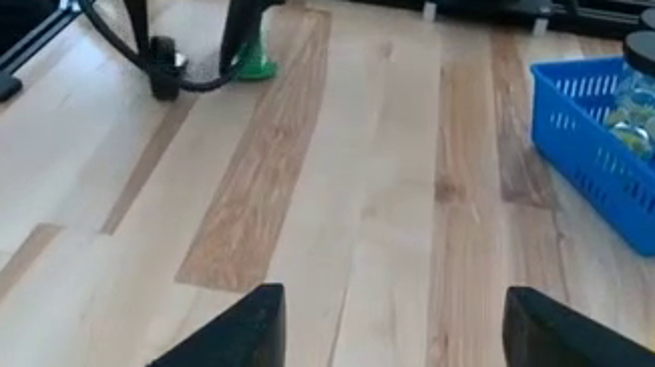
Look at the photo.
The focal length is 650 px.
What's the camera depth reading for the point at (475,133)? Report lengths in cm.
48.2 cm or so.

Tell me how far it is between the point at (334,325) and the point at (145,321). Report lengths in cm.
~9.3 cm

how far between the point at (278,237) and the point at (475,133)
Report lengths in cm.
Estimated: 18.7 cm.

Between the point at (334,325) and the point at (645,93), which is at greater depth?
I'd go with the point at (645,93).

